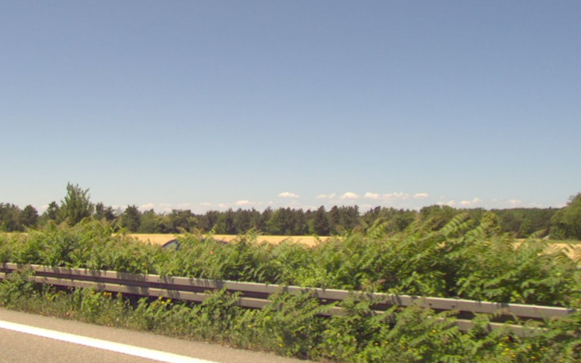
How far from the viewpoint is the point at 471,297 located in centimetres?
637

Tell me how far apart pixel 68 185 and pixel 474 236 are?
42765 mm

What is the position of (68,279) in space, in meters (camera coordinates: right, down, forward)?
(-3.62, 1.55, 9.41)

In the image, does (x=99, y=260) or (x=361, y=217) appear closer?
(x=361, y=217)

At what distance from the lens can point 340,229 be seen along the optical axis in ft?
29.7

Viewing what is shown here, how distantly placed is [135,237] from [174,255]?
1.82 meters

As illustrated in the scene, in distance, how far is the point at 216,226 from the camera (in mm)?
10344

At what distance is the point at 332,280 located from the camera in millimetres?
7174

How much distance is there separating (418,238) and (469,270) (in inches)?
30.0

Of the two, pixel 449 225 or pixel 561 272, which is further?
pixel 449 225

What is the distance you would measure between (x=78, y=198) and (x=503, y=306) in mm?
42745

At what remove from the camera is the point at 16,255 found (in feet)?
33.3

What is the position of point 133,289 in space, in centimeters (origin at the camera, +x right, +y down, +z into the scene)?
(-227, 152, 849)

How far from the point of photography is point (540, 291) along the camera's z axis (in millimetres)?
5987

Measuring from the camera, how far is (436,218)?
262 inches

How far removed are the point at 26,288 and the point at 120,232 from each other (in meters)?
2.60

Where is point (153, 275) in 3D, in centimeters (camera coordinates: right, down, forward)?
(-196, 131, 844)

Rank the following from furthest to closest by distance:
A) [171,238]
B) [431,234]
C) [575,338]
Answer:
[171,238] > [431,234] > [575,338]

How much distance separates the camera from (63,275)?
372 inches

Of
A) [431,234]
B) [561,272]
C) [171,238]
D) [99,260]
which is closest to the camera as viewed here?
[561,272]

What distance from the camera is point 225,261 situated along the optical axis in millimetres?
8222

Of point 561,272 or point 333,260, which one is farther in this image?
point 333,260

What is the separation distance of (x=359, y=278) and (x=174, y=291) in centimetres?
257
